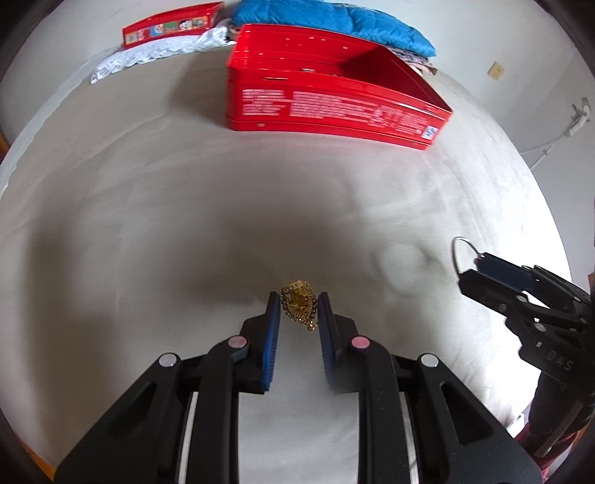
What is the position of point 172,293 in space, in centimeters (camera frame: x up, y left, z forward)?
(-3.1, 8.1, 12.9)

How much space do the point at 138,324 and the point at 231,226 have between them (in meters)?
0.095

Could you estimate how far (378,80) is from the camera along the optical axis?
313mm

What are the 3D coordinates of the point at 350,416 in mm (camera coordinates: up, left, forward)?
(-111, -34, 116)

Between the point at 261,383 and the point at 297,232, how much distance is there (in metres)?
0.112

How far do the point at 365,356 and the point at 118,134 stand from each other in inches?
11.83

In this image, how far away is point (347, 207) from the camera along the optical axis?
0.590 feet

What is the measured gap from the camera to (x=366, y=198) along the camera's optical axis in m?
0.187

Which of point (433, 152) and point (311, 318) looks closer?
point (311, 318)

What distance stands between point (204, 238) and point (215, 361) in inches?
3.93

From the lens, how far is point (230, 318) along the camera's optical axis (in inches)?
5.14

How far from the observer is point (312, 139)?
208mm

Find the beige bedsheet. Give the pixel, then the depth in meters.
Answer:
[149,223], 0.144 meters

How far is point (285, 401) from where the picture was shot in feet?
0.376

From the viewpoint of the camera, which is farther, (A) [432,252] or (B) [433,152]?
(B) [433,152]

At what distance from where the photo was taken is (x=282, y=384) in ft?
0.391

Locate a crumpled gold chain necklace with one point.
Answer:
(298, 302)

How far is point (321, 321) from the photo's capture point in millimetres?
102

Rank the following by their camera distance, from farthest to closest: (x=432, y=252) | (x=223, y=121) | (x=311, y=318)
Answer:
1. (x=223, y=121)
2. (x=432, y=252)
3. (x=311, y=318)
